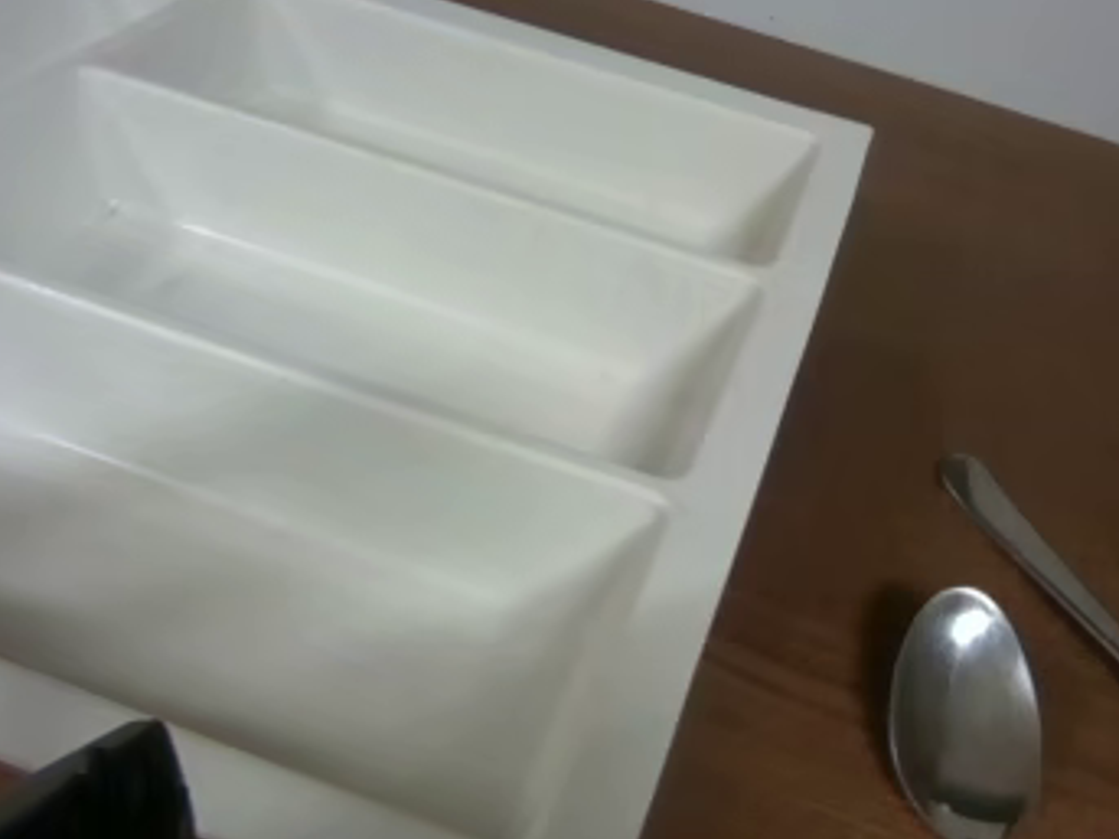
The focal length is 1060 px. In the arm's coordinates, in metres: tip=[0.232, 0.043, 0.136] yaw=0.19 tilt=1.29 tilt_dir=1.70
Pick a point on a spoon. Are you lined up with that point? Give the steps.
Spoon: at (964, 723)
Spot straight below the gripper: below the image
Offset right in the image ≈ 0.090 m
Offset up in the image ≈ 0.094 m
Image right, in the arm's axes = (cos(yaw), sin(yaw)) = (cos(0.19), sin(0.19)) = (0.982, 0.189)
Image up, in the arm's axes = (-sin(yaw), cos(yaw)) = (-0.189, 0.982)
Move = offset right × image right + offset up × image up = 0.090 × (0.982, 0.189) + 0.094 × (-0.189, 0.982) = (0.071, 0.109) m
New position = tip + move = (0.232, 0.043) + (0.071, 0.109) = (0.303, 0.152) m
Length of the move = √(0.071² + 0.109²) = 0.130 m
Lined up (within 0.02 m)? 0.130 ≥ 0.02, so no
